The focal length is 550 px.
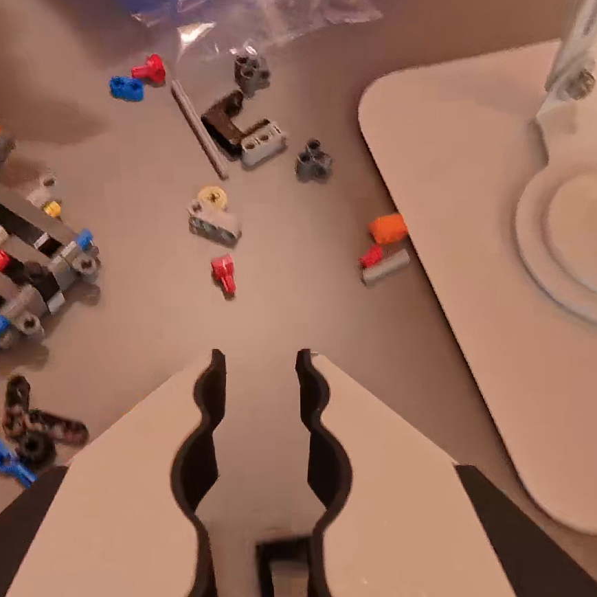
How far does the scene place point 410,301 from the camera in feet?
0.806

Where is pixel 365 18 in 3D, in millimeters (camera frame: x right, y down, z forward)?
(31, -132, 311)

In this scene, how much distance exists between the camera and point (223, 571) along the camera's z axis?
18.1cm

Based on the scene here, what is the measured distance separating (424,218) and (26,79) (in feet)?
0.633

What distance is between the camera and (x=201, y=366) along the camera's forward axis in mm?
121

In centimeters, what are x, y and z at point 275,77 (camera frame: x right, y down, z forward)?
(-1.3, -10.1, 29.5)

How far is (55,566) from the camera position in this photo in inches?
2.64

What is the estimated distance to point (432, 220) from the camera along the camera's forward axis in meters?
0.263

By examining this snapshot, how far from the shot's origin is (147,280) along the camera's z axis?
233mm

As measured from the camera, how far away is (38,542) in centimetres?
7.1

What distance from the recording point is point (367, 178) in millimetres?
274

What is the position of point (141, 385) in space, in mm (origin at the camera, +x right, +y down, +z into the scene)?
(-62, 35, 210)

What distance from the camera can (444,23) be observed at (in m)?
0.328
